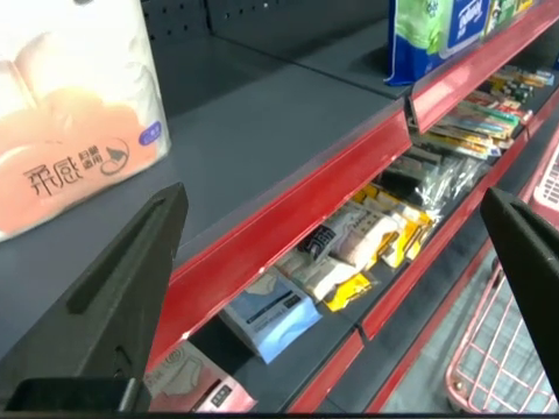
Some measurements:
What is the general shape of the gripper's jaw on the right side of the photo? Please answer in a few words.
Roughly triangular, tapering to a tip.
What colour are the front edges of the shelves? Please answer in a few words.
Red.
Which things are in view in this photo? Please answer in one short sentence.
Store shelves with various packaged goods, a shopping cart and the dark jaws of a gripper are in view.
From this vantage point, how far off is the spot at pixel (310,197)?
Approximately 293 mm.
Give me the range from the camera to the point at (41,128).
Approximately 230 mm.
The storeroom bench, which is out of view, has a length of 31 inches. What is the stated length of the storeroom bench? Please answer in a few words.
31 inches.
